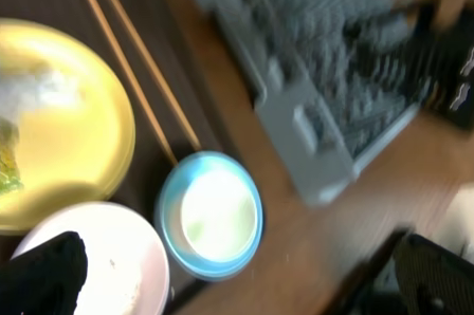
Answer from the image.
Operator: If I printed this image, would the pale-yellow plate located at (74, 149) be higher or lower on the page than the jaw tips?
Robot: higher
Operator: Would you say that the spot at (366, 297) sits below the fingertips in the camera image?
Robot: yes
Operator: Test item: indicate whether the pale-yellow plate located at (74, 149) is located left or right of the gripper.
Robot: left
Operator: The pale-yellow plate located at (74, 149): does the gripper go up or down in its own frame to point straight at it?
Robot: down
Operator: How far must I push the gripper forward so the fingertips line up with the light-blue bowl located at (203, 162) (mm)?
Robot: approx. 237 millimetres
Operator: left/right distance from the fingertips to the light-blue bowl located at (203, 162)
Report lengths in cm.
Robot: left: 3.8 centimetres
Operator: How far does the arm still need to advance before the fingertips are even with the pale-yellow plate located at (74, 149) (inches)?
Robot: approx. 8.4 inches
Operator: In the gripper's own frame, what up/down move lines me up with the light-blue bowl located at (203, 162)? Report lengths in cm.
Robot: down: 11.5 centimetres
